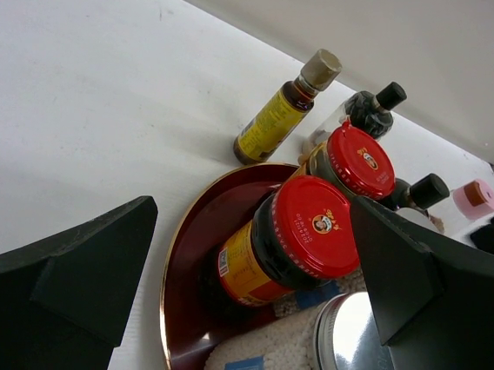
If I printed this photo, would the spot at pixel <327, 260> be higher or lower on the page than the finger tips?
lower
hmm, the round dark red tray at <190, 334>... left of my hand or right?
left
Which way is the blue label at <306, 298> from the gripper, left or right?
right
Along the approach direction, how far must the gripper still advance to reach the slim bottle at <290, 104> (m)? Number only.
0.166
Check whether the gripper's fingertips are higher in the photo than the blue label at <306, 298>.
yes
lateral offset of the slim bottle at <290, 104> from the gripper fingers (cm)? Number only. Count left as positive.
-3.2
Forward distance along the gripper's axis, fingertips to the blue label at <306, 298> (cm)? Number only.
0.6
